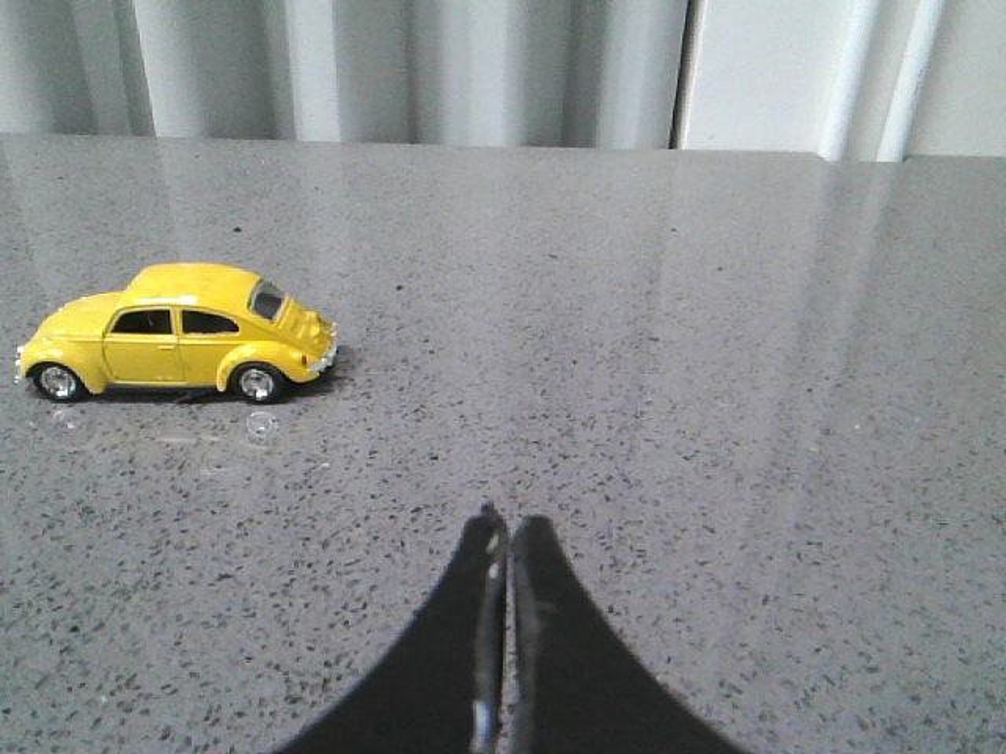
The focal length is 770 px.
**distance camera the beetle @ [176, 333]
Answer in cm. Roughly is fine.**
The camera is 27 cm from the beetle @ [176, 333].

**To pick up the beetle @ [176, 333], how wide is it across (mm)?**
Just about 48 mm.

